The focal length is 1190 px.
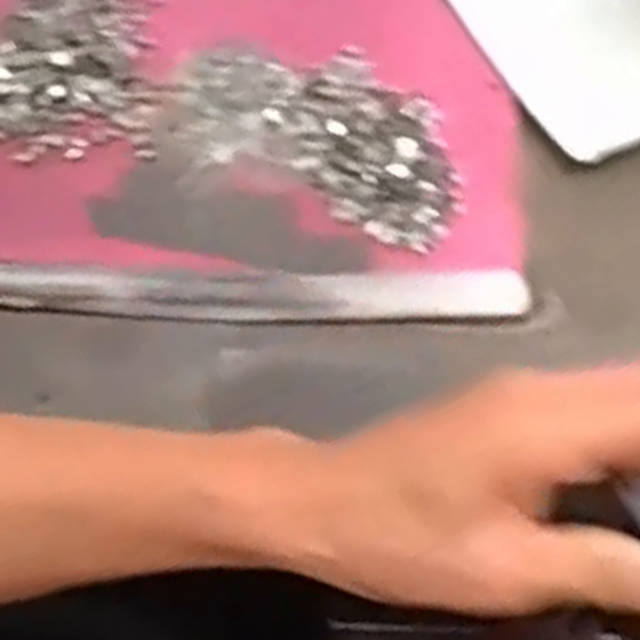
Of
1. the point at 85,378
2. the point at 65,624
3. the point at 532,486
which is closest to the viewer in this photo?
the point at 532,486

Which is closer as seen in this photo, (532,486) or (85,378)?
(532,486)

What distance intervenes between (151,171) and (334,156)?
82 millimetres

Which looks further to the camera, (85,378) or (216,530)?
(85,378)

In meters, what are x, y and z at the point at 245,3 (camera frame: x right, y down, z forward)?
(-0.036, -0.151, 0.560)

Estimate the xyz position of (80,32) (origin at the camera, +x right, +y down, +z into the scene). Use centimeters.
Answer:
(-11.4, -13.7, 55.8)

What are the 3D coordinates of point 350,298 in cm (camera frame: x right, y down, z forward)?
(1.3, -1.0, 50.7)

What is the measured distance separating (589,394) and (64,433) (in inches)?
6.84

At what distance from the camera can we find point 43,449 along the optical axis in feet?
1.31

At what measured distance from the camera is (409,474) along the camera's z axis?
35.9 centimetres

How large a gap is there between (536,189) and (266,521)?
220 millimetres

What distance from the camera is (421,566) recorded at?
35.9 cm

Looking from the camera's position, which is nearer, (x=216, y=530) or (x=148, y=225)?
(x=216, y=530)

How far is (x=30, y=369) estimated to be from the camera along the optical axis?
50.6 cm

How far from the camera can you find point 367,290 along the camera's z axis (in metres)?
0.51

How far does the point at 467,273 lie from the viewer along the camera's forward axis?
50.6 centimetres

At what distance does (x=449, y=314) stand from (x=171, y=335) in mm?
118

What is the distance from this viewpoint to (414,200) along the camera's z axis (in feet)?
1.70

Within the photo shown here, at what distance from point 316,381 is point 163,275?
0.08m

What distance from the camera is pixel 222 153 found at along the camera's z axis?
1.755 ft

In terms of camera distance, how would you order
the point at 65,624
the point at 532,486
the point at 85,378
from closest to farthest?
the point at 532,486, the point at 85,378, the point at 65,624

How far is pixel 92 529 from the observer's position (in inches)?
15.11

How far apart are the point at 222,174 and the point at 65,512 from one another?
7.80 inches
